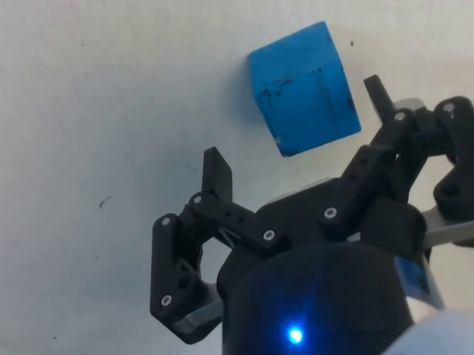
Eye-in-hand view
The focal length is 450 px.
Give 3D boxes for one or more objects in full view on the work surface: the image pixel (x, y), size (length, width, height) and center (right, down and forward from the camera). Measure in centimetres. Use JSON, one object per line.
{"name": "blue cube", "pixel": [301, 89], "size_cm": [4.9, 4.8, 5.3], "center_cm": [3.9, -5.3, 27.0]}

